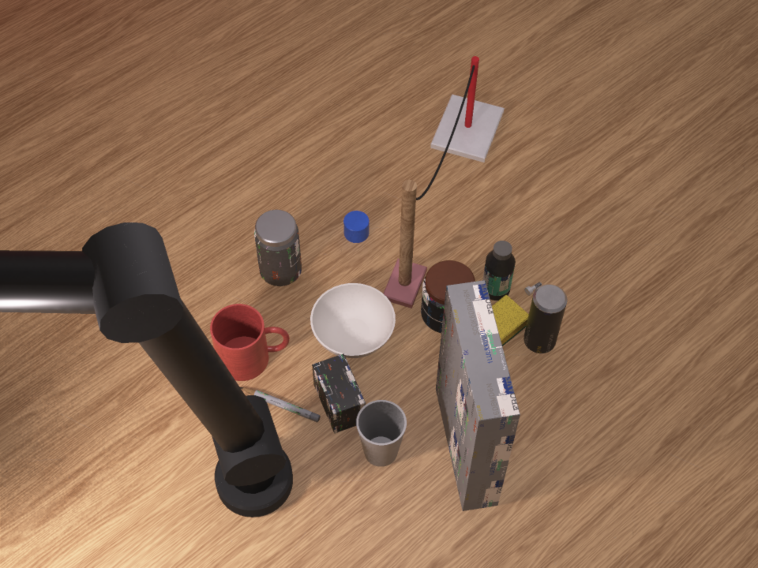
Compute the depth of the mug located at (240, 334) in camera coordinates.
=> 6.1 ft
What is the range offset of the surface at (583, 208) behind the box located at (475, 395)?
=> 1.8 ft
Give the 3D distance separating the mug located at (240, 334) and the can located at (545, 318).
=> 1.6 ft
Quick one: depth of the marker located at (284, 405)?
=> 5.9 ft
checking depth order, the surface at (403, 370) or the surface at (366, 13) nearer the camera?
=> the surface at (403, 370)
